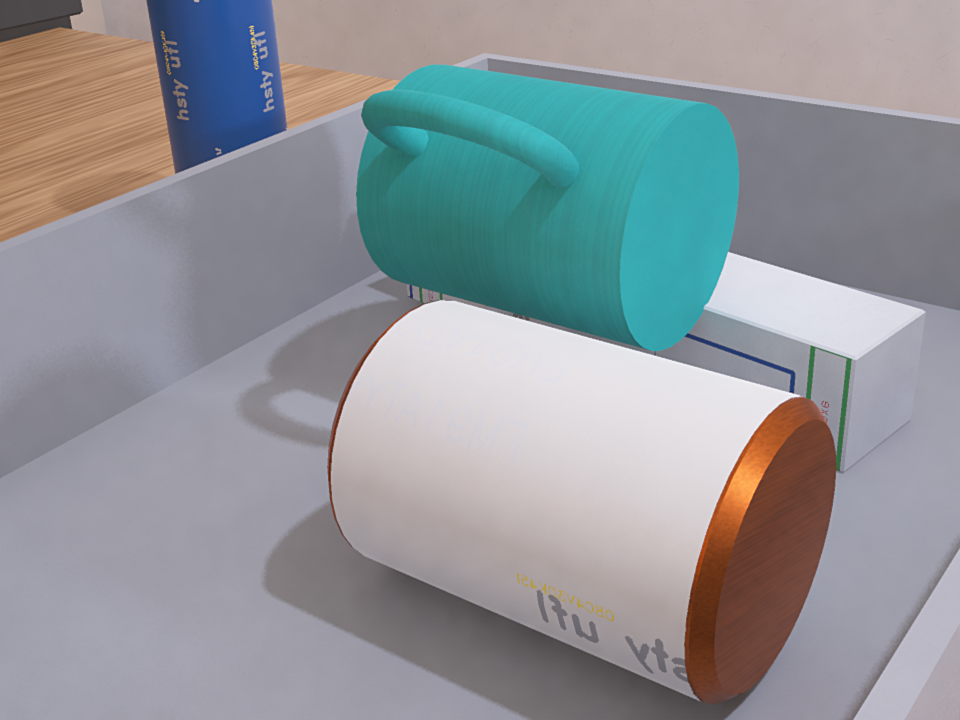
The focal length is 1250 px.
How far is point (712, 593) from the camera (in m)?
0.259
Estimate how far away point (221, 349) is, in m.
0.468
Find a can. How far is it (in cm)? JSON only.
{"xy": [587, 491], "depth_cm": 27.3}
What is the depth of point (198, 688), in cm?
31.0
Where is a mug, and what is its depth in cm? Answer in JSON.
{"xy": [563, 224], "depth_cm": 35.1}
